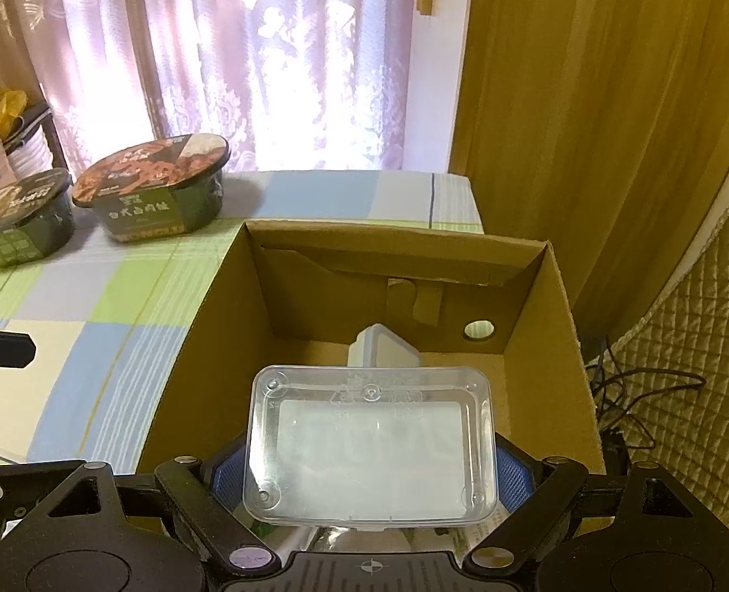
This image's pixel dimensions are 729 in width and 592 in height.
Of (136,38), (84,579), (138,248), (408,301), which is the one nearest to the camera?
(84,579)

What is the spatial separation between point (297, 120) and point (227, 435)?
4.334 feet

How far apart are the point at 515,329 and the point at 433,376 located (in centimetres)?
21.6

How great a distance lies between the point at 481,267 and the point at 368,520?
0.661ft

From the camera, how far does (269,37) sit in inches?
44.40

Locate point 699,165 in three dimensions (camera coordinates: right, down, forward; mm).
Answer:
(542, -233, 489)

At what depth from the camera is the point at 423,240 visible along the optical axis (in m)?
0.265

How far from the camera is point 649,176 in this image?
1.717 feet

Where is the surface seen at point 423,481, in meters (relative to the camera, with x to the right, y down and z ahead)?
(0.017, 0.053, 0.109)

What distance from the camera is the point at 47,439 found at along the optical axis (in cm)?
28.4

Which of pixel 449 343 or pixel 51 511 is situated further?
pixel 449 343

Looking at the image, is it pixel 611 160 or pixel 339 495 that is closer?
pixel 339 495

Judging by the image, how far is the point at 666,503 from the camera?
0.210 ft

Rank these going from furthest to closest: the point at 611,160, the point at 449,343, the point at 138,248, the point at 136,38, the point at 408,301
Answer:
the point at 136,38, the point at 611,160, the point at 138,248, the point at 449,343, the point at 408,301

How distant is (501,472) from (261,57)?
1419 millimetres

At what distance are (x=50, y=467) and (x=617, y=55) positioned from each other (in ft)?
2.124

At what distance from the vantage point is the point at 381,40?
1116mm

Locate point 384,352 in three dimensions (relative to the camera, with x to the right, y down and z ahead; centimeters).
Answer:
(1.5, 4.0, 29.3)

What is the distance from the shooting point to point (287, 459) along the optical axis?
0.117m

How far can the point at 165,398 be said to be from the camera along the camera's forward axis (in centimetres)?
18.2

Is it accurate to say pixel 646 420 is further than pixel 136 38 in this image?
No

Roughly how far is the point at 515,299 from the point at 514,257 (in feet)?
0.150

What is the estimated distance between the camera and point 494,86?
462 mm
